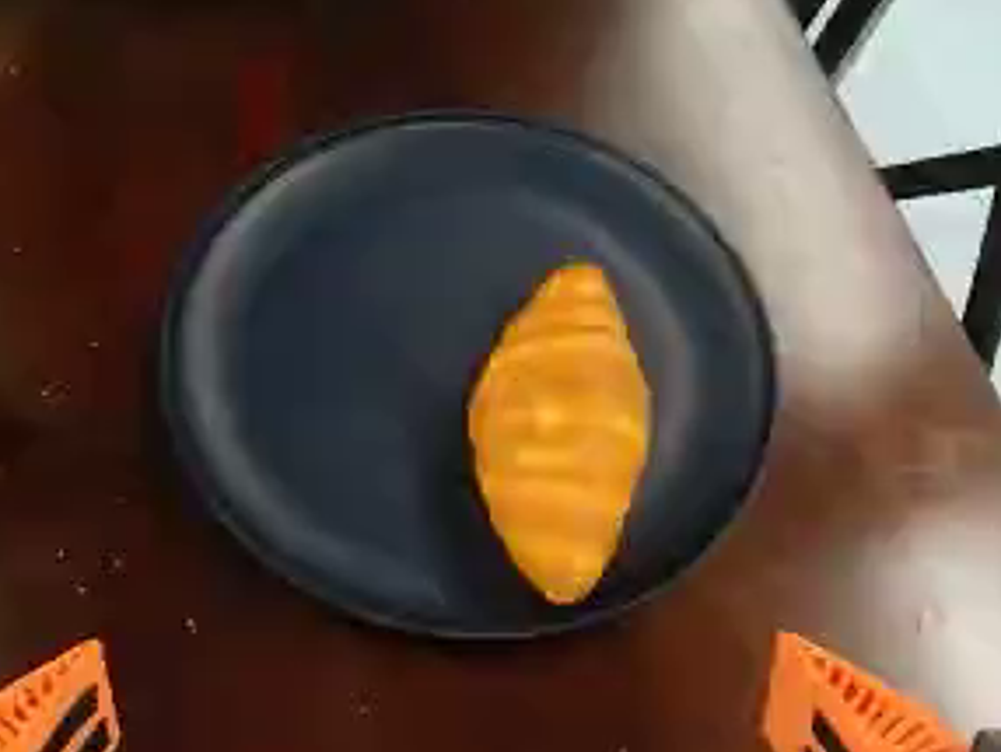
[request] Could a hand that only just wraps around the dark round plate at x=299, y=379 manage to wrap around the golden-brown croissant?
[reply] yes
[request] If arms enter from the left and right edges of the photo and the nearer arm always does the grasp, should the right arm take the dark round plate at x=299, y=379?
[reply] no
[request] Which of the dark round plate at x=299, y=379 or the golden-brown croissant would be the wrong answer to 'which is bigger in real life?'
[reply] the golden-brown croissant
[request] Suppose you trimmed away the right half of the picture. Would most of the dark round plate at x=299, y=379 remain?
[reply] yes
